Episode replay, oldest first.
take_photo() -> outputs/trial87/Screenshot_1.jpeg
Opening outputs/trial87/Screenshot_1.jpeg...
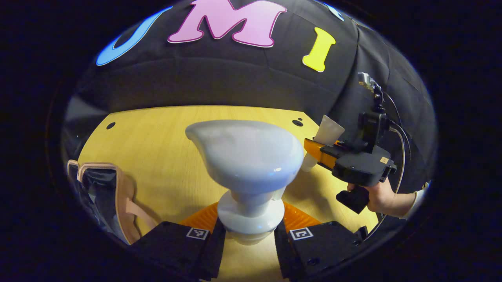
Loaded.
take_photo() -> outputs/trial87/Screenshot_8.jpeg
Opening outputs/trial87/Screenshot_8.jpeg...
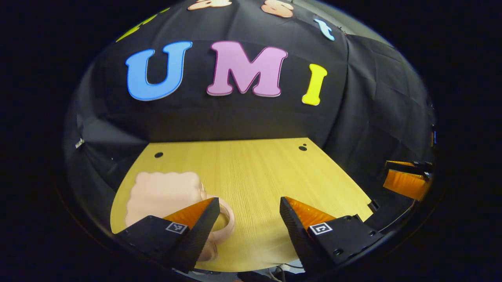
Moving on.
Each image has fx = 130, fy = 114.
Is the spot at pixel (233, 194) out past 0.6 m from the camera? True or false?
false
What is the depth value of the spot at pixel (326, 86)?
0.631 m
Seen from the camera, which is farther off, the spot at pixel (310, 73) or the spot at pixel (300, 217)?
the spot at pixel (310, 73)
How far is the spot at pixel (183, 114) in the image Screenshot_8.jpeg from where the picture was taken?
0.548 m
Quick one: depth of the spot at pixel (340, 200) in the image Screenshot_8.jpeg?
0.427 m
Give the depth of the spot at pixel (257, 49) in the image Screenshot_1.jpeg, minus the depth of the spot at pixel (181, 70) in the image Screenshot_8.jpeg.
-0.063 m
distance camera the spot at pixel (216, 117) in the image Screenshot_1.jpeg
0.459 m
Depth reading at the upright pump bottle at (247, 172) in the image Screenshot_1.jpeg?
0.049 m
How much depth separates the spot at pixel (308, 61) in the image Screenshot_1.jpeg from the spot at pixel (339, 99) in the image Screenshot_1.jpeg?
0.249 m
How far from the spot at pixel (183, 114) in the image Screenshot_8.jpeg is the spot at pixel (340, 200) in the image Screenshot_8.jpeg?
0.890 m
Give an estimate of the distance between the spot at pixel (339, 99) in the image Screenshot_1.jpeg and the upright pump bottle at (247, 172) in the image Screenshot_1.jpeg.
0.895 m
